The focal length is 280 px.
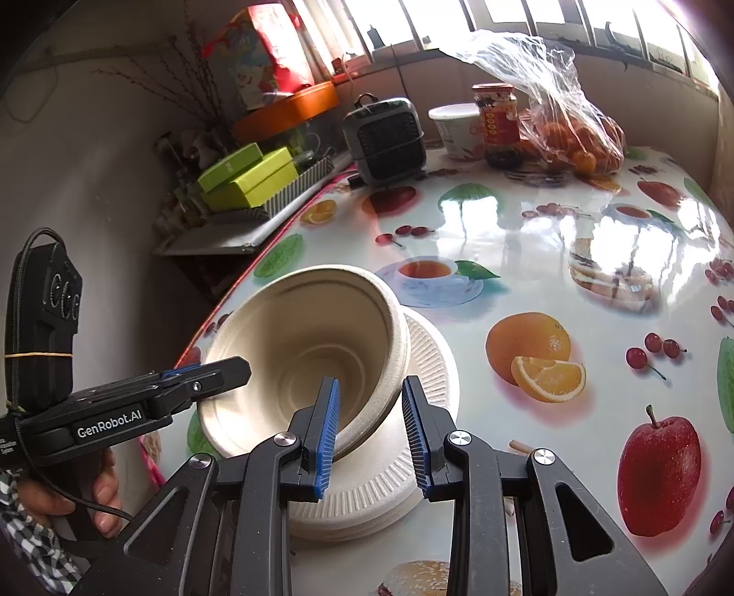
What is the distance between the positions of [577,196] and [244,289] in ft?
1.495

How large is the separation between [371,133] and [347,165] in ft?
1.075

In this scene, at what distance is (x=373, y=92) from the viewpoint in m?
0.572

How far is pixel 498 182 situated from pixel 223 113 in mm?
887

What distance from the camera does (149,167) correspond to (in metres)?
0.729

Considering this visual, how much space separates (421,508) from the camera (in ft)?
0.435

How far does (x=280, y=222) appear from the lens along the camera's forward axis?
0.527 m

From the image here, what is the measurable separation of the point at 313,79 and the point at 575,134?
67.1cm

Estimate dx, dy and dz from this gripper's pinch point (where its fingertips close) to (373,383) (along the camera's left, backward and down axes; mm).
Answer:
(-3, -29, 5)

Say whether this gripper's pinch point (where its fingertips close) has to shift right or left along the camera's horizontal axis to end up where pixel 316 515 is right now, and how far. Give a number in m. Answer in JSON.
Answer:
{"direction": "left", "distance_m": 0.027}

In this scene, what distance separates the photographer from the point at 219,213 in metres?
0.628

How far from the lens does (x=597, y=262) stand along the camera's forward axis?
0.193 metres

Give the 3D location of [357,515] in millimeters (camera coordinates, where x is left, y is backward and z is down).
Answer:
(5, -110, 98)

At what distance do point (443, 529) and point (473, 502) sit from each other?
0.342ft

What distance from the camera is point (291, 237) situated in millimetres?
406

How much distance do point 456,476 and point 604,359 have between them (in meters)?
0.160

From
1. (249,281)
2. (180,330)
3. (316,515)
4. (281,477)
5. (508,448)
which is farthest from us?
(180,330)

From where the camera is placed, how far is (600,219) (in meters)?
0.223

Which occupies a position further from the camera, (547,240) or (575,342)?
(547,240)

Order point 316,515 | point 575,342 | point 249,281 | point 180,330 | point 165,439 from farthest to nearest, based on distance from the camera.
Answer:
point 180,330, point 249,281, point 165,439, point 575,342, point 316,515

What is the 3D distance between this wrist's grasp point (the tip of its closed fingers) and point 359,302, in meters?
0.057

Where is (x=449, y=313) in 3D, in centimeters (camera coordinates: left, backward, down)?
(-6.6, -21.9, 0.2)

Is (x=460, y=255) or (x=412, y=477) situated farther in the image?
(x=460, y=255)

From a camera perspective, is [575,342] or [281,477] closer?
[281,477]

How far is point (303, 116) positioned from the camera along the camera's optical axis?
0.540 meters

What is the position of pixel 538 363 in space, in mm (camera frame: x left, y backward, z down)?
(-117, -164, 35)

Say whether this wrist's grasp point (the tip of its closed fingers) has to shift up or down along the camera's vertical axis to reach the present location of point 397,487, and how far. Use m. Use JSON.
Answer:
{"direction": "down", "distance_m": 0.049}
